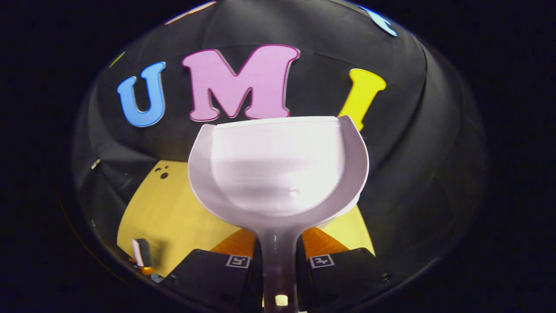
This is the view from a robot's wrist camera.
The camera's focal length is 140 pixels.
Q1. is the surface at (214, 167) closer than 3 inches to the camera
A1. No

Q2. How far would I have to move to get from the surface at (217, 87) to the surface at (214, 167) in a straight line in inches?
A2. 11.1

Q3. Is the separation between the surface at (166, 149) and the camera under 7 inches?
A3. No

